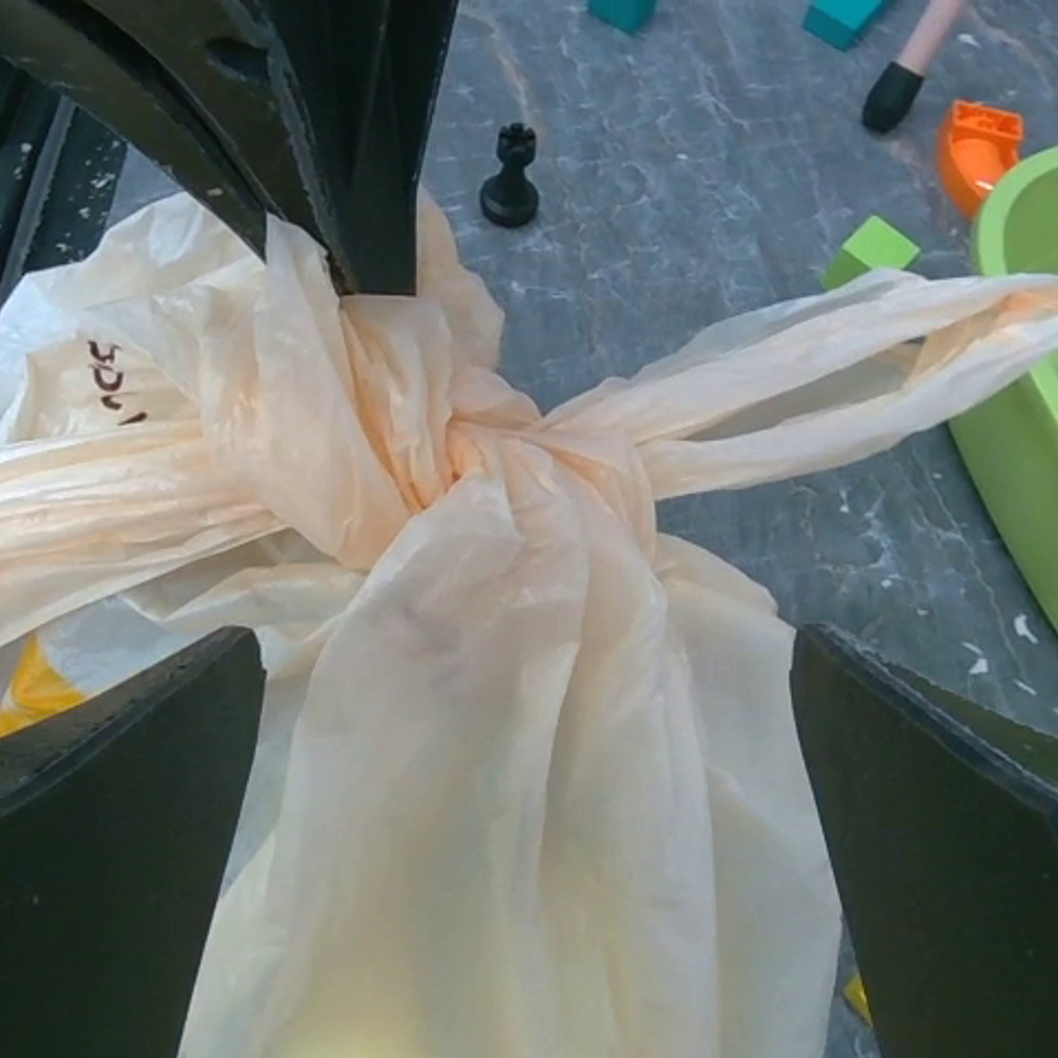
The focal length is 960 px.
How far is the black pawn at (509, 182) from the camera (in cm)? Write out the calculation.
Actual size ≈ 4.0 cm
Opposite edges: (509, 124), (509, 228)
Size in the image = 228 - 124 = 104 px
Depth = focal length · actual size / size in the image = 960 · 4.0 / 104 = 36.9 cm
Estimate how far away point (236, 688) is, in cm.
13.6
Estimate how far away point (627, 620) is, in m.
0.175
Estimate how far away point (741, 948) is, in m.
0.213
